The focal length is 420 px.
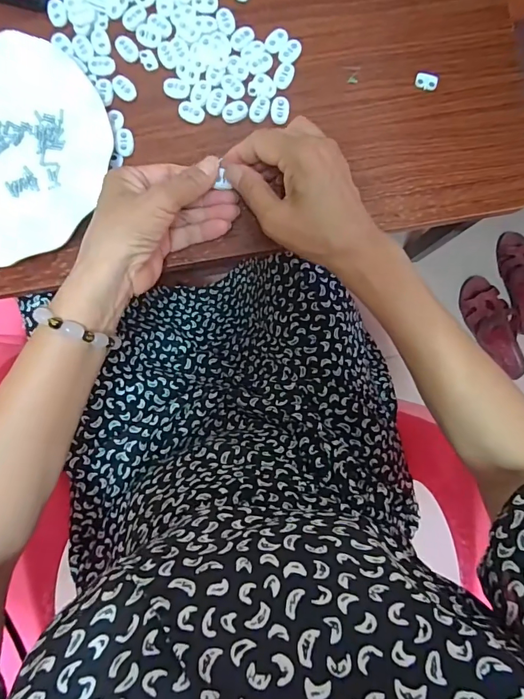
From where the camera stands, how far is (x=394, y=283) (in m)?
0.31

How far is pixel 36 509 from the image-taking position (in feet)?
0.96

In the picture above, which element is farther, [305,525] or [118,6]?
[118,6]

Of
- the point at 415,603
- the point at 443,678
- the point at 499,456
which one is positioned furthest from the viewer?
the point at 499,456

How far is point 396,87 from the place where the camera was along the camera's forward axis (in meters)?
0.37

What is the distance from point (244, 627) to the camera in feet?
0.64

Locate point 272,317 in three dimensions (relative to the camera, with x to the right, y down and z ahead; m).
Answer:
(0.012, -0.038, 0.496)

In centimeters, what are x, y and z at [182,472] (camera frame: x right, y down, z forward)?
(-7.7, 11.8, 40.6)

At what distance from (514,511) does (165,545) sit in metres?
0.22

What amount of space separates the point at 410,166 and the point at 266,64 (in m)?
0.15

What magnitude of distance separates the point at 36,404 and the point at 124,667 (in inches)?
6.45

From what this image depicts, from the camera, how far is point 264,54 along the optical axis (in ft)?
1.20

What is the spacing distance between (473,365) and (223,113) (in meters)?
0.29

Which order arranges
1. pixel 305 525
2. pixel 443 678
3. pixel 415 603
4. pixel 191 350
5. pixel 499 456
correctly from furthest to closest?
pixel 191 350 > pixel 499 456 > pixel 305 525 > pixel 415 603 > pixel 443 678

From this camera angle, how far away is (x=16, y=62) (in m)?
0.35

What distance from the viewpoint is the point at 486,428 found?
1.026 ft

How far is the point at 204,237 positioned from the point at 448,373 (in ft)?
0.72

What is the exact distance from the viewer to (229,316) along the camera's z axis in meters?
0.58

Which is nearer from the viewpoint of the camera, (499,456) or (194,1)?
(499,456)

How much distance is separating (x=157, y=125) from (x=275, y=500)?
0.33 metres

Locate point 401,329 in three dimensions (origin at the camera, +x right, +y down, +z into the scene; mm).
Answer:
(104, -15, 314)

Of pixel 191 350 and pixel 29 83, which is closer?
pixel 29 83

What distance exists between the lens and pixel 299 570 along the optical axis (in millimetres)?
213
